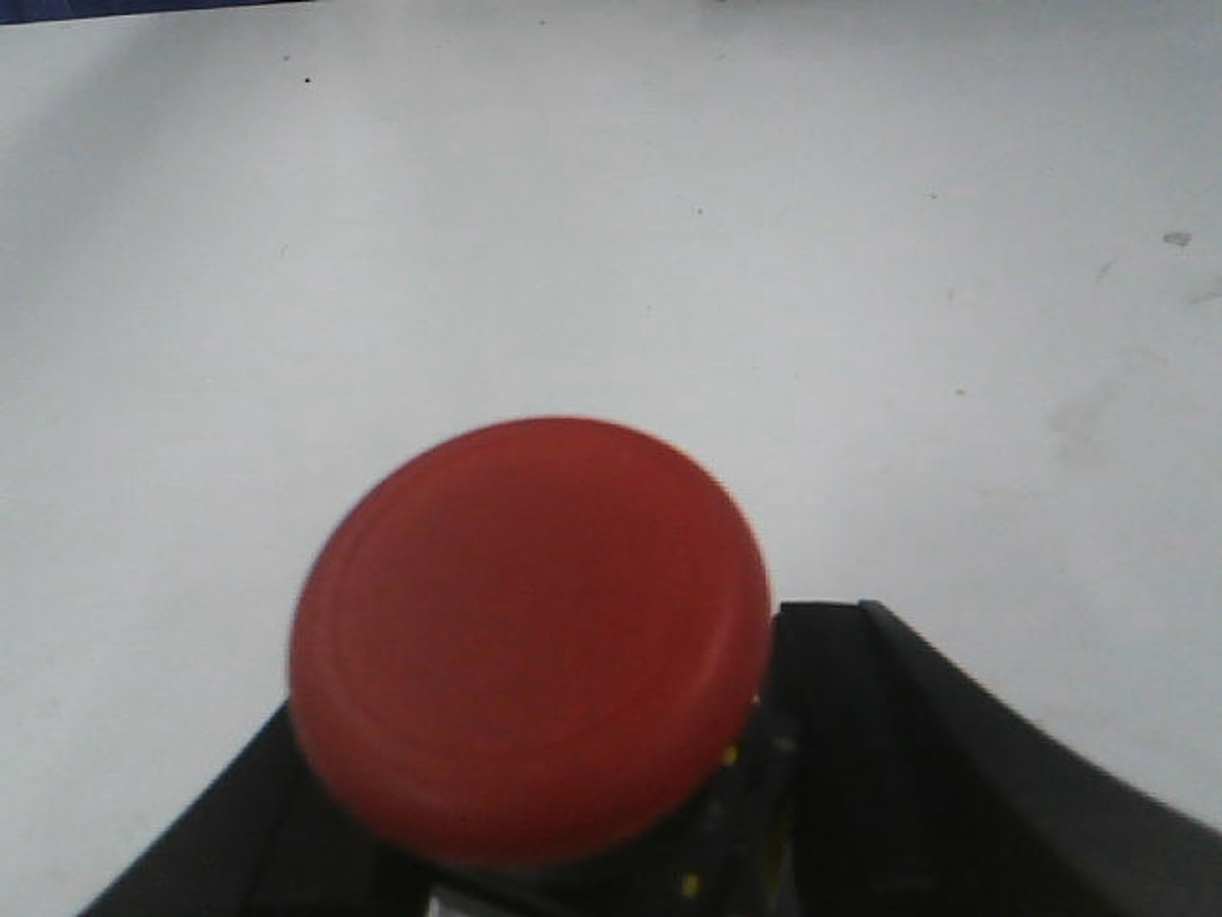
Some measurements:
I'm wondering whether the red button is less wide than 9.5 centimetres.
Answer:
yes
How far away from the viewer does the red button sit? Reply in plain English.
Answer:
7.4 centimetres from the camera.
